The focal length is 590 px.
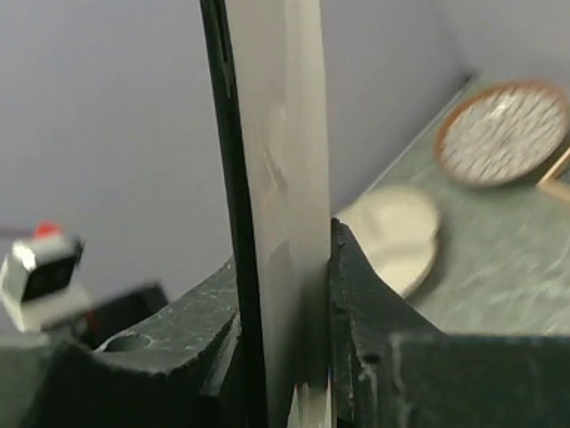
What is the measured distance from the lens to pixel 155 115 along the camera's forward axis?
811 mm

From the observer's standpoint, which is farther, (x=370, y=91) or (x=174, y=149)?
(x=370, y=91)

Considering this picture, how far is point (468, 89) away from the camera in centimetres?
102.0

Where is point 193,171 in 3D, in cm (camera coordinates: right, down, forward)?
(-13.3, -6.4, 87.0)

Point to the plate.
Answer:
(269, 104)

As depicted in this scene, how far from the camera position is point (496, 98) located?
901 mm

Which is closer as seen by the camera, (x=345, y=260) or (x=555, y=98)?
(x=345, y=260)

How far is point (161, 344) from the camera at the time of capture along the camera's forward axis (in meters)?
0.075

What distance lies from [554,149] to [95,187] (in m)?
0.630

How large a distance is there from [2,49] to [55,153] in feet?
0.469

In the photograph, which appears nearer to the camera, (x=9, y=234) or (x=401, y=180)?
(x=9, y=234)

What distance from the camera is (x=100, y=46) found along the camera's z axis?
2.443 ft

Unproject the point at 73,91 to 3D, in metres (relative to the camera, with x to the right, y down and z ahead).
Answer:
(-0.269, -0.157, 0.751)

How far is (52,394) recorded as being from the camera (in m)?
0.037

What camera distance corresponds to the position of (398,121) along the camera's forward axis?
3.341 ft

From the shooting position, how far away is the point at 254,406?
0.303ft

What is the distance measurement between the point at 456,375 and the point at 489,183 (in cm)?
83.4

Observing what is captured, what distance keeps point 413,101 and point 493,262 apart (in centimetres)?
37.6
